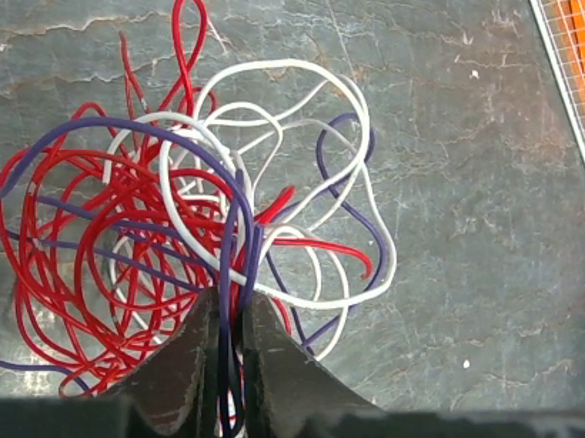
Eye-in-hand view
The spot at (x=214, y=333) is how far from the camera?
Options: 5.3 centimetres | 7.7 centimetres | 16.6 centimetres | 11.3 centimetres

11.3 centimetres

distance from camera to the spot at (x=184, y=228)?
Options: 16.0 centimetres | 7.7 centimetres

16.0 centimetres

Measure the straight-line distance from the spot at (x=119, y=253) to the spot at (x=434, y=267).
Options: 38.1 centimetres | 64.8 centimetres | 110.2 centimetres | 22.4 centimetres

22.4 centimetres

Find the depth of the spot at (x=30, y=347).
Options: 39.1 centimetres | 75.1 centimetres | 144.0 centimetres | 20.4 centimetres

20.4 centimetres

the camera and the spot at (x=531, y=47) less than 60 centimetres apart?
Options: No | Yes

Yes

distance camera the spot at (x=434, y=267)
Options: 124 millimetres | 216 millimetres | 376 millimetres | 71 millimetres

376 millimetres

